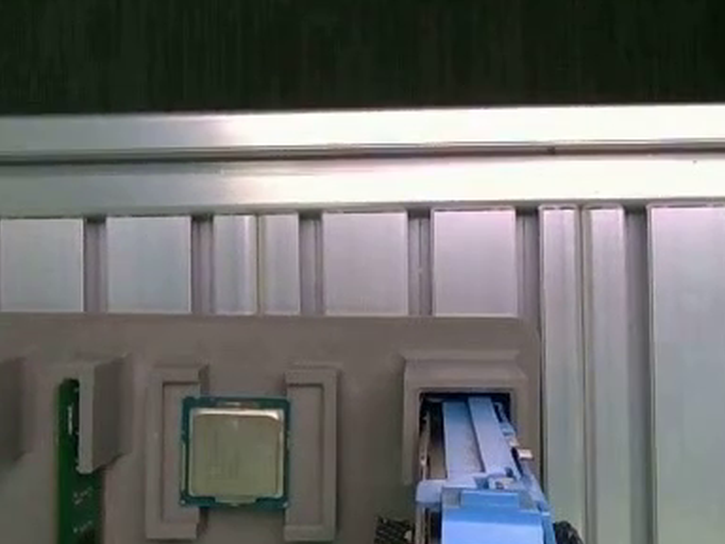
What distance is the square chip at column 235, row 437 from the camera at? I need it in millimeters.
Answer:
252 mm
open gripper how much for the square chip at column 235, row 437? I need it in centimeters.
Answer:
3.5 cm
